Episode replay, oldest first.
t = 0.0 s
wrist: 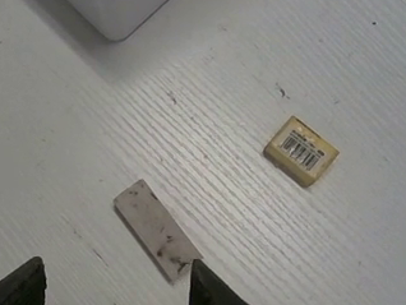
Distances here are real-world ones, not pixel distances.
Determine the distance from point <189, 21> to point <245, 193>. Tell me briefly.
approx 10.7 cm
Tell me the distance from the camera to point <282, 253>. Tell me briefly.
Approximately 27.2 cm.
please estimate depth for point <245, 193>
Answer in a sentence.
I'd say 27.9 cm.
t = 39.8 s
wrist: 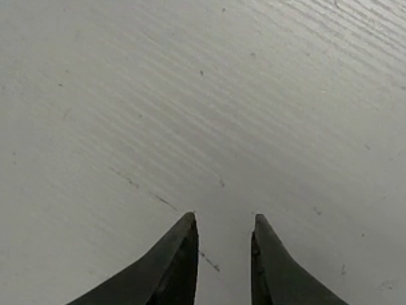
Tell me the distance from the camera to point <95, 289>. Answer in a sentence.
The camera is 9.3 cm from point <95, 289>.
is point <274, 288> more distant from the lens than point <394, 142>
No
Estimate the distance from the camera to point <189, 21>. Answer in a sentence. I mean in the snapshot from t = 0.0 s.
The camera is 30.4 cm from point <189, 21>.
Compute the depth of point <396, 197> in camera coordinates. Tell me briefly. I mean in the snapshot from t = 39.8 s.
Roughly 23.1 cm.
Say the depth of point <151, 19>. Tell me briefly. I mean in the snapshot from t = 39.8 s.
24.2 cm.
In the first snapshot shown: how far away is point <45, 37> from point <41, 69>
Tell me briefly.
Somewhere around 2.0 cm.
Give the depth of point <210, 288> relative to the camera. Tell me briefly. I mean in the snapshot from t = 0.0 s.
Around 11.8 cm.
